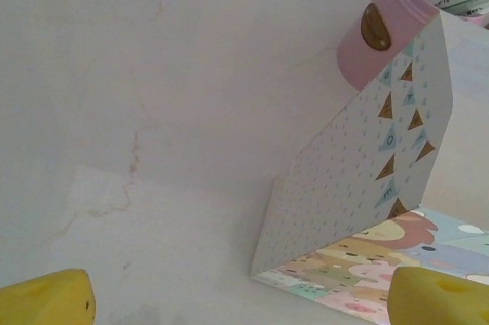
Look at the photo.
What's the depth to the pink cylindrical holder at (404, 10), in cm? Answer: 40.0
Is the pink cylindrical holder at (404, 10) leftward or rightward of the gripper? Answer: right
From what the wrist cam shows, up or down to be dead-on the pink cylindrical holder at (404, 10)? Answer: up
